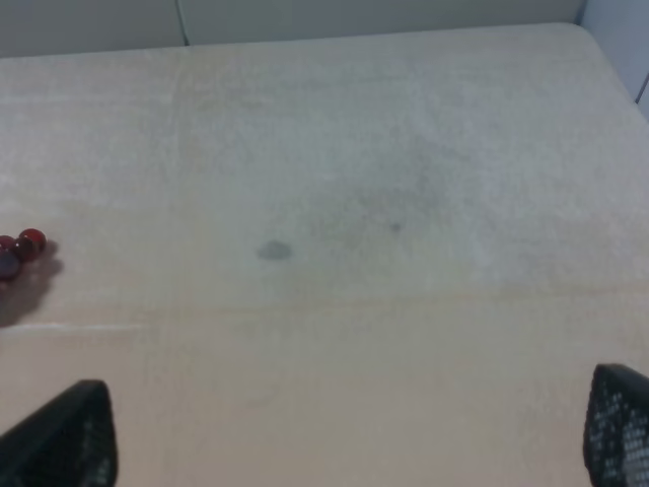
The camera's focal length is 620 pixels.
The spot at pixel (x=54, y=254) lies at roughly 48.0 cm from the camera.
The Euclidean distance from the spot at pixel (x=236, y=258) to the spot at pixel (x=137, y=237) measures 8.4 cm.
Of the spot at pixel (x=140, y=468) and the spot at pixel (x=137, y=237), the more distant from the viewpoint is the spot at pixel (x=137, y=237).
The spot at pixel (x=474, y=101) and the spot at pixel (x=236, y=258) differ in depth, and the closer of them is the spot at pixel (x=236, y=258).
Taking depth into account, the spot at pixel (x=70, y=332) and the spot at pixel (x=54, y=254) are 7.8 cm apart.
